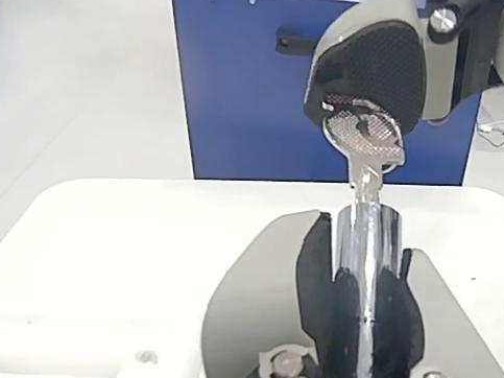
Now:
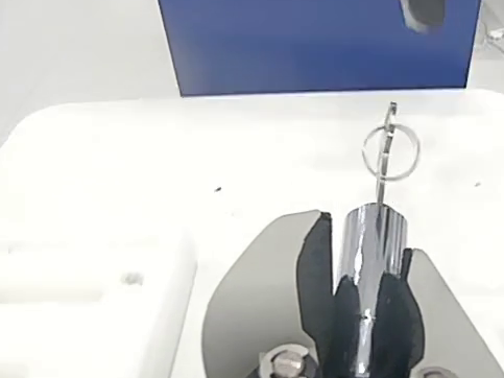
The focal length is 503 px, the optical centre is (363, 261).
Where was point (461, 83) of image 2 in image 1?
[458, 181]
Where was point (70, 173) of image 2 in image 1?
[86, 247]
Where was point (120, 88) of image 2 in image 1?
[125, 156]
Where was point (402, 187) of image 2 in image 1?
hidden
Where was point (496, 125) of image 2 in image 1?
[489, 223]
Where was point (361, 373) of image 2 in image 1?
moved
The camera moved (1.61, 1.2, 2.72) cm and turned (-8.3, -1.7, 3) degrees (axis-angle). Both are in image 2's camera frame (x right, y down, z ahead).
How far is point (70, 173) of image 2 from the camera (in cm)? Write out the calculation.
In image 1: (86, 247)
Lens distortion: too large to triangulate
Depth by eye ≈ 49.6 cm
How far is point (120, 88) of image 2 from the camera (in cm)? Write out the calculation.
In image 1: (125, 156)
Lens distortion: small
Corrected for the turn = (125, 156) rotated by (8.3, 1.7, -3) degrees = (127, 92)
Parallax in x = 127 - 120 = 7 px, too small to triangulate
Depth by eye ≈ 188.5 cm
